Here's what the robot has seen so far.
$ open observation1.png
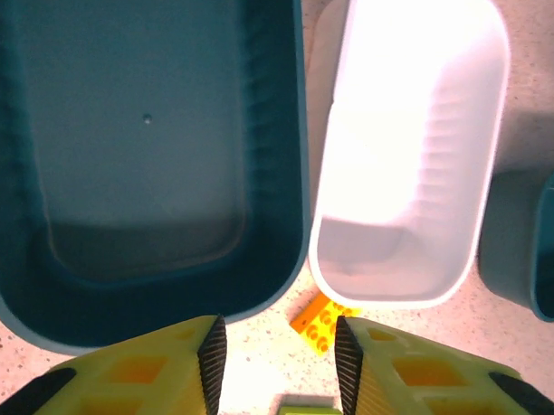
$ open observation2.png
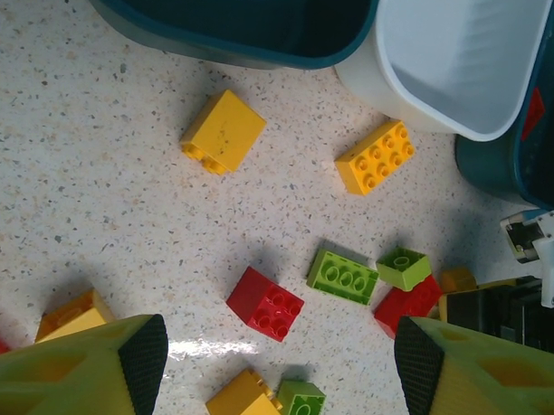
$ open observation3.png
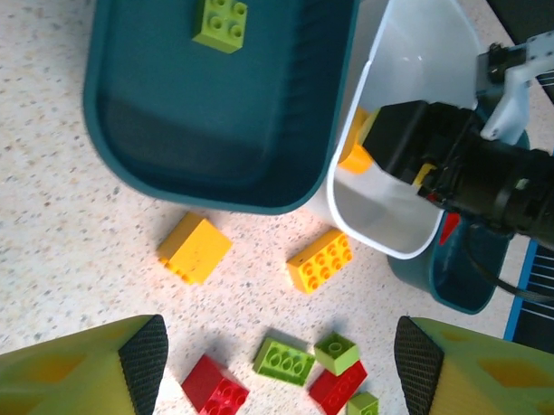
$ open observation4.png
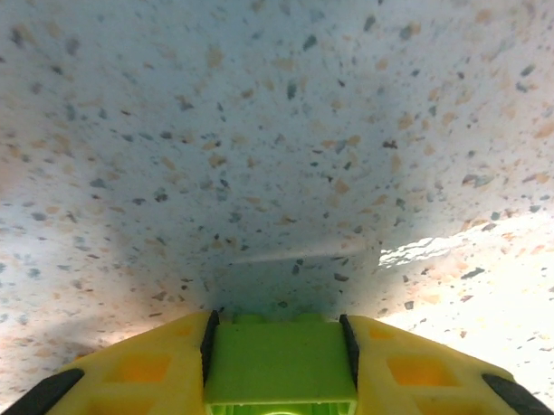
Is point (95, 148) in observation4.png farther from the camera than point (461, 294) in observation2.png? no
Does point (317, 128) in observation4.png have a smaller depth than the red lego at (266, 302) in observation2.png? yes
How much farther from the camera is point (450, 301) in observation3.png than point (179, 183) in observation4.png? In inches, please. 13.8 inches
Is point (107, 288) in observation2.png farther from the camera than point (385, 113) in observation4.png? yes
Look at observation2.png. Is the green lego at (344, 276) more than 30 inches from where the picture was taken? no
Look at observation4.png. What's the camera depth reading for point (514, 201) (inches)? 3.0 inches
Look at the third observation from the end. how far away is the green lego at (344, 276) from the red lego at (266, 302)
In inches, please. 3.6 inches
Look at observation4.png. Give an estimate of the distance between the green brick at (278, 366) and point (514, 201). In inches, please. 2.5 inches
